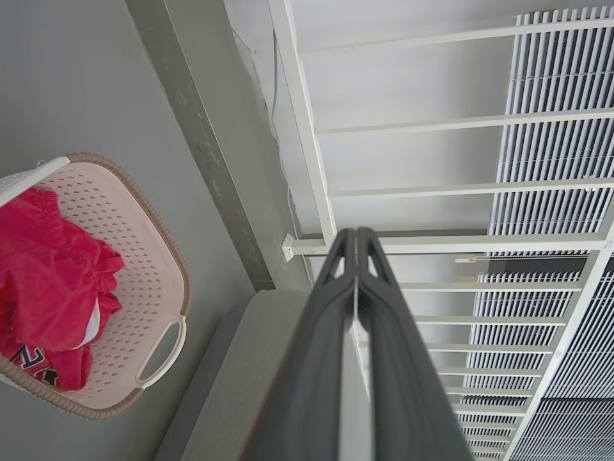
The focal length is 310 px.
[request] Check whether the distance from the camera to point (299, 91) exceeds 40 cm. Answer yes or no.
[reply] yes
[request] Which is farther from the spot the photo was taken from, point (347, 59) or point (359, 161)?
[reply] point (359, 161)
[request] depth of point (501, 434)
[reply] 149.6 cm
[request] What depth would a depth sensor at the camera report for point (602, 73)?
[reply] 59.3 cm
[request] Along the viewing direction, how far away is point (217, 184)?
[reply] 79.4 cm
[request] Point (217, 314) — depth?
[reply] 82.8 cm
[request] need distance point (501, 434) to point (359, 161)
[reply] 158.9 cm
